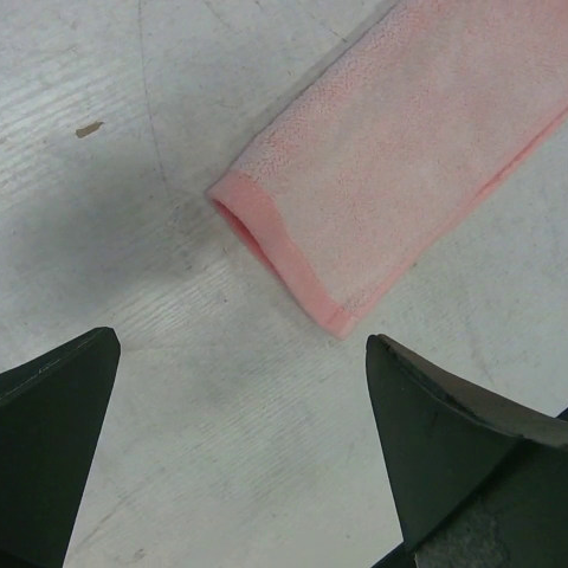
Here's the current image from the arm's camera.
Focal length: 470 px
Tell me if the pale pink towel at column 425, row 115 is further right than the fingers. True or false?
True.
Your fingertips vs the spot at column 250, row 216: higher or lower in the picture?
Lower.
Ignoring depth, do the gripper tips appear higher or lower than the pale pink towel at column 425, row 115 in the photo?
Lower.
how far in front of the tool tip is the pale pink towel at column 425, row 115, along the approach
15.7 centimeters.
